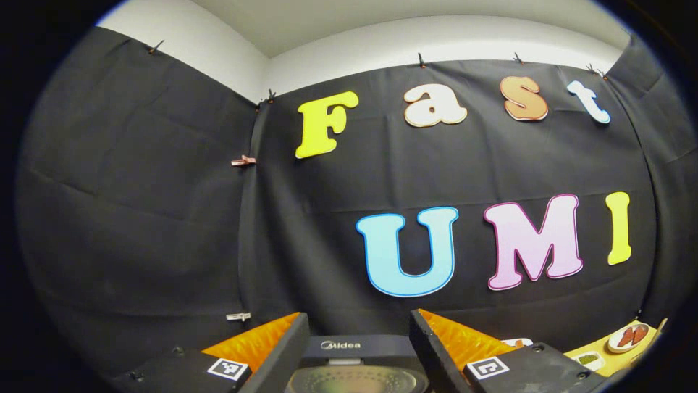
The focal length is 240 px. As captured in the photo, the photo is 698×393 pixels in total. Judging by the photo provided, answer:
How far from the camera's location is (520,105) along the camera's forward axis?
70.5cm

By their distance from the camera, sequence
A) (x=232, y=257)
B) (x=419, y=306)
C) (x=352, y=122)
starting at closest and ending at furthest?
(x=419, y=306)
(x=232, y=257)
(x=352, y=122)

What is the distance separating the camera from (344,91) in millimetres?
1036

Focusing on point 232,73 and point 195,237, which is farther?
point 232,73

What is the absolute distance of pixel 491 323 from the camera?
1.741 ft

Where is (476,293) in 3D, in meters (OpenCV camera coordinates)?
(0.402, 0.346, 0.594)

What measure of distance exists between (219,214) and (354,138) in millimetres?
658

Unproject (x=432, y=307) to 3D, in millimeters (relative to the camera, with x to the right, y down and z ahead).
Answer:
(265, 400, 627)

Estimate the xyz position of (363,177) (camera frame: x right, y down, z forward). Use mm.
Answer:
(52, -81, 854)

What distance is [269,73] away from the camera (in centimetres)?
137.8

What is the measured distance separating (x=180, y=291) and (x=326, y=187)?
706mm

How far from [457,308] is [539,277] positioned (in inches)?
11.97

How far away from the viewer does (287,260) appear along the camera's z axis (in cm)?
82.6

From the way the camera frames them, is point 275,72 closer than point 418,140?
No

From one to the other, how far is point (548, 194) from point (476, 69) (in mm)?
742

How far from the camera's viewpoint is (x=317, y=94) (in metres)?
1.08

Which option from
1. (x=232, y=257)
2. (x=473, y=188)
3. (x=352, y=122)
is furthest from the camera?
(x=352, y=122)

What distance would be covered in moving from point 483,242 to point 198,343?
1066 mm

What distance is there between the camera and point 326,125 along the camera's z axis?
0.98 meters

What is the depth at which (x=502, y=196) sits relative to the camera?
663 millimetres

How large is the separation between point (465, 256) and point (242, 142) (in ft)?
3.68

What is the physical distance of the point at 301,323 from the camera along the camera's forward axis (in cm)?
12.8

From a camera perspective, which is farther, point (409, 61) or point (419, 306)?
point (409, 61)
